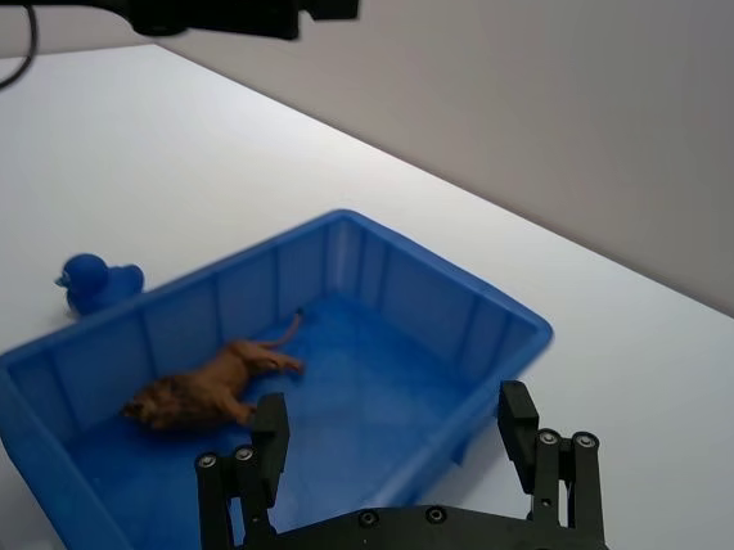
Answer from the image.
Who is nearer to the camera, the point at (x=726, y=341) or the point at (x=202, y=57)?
That's the point at (x=726, y=341).
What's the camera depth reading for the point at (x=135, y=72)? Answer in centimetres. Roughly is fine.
Looks like 74 cm.
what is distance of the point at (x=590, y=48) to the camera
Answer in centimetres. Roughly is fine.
It's about 44 cm away.
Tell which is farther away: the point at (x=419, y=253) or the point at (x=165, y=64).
Looks like the point at (x=165, y=64).
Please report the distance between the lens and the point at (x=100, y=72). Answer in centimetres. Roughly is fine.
Approximately 73 cm.
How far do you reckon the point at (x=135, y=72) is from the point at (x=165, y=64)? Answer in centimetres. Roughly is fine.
It's about 6 cm.
